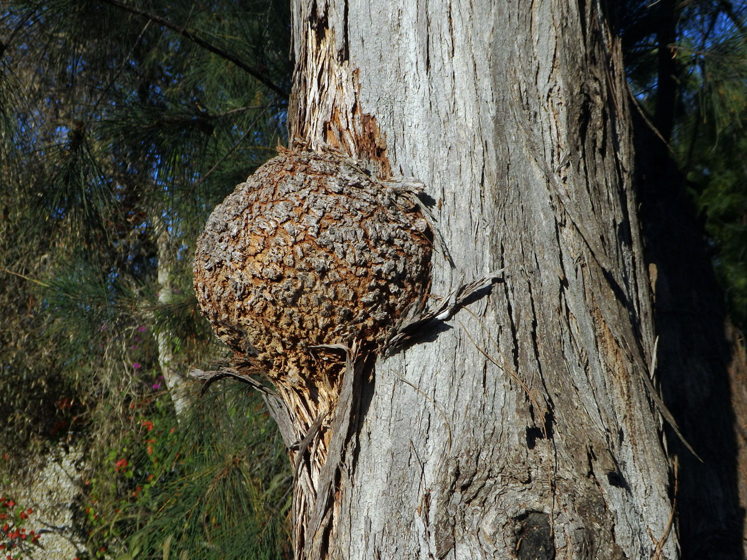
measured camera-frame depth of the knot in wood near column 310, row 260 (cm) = 84.2
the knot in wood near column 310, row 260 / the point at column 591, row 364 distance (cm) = 33.0
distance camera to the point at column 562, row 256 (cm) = 86.7
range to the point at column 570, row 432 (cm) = 81.2
